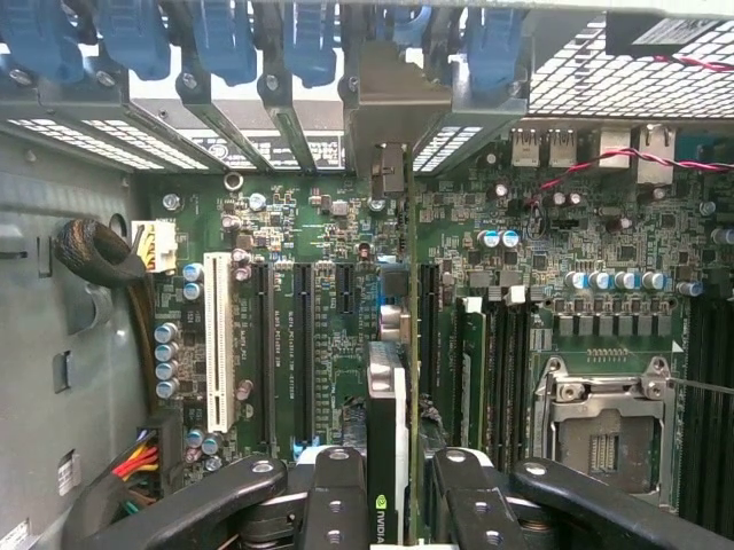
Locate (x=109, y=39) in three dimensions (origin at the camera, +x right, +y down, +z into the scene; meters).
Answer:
(-0.057, -0.053, 0.098)

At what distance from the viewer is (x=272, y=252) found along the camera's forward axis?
223 mm

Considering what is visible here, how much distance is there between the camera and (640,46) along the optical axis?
0.09 meters

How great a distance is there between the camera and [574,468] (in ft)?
0.77

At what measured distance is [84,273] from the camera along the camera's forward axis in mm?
159

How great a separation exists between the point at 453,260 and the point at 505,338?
4.7 centimetres

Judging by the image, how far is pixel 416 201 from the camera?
0.736 ft

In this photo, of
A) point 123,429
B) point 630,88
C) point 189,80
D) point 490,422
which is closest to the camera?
point 189,80

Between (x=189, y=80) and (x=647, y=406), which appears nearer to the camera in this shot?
(x=189, y=80)

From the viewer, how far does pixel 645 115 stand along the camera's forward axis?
0.19 meters

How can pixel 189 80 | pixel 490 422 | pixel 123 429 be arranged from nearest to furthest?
pixel 189 80
pixel 123 429
pixel 490 422

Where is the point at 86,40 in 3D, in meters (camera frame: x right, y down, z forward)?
(-0.067, -0.057, 0.106)

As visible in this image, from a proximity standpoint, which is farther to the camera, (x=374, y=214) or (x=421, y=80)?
(x=374, y=214)

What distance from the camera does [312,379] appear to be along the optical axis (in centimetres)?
22.6

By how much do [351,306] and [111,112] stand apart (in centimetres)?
13.3

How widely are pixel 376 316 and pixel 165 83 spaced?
0.14m

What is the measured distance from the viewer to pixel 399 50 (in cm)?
11.1

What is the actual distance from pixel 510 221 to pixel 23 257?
7.97 inches

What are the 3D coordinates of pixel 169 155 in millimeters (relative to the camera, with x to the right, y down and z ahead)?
(-78, -49, 177)

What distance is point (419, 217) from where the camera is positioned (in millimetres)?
225

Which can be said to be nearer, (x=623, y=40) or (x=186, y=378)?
(x=623, y=40)

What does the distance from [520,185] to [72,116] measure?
187 millimetres

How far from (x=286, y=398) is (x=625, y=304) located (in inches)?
7.11
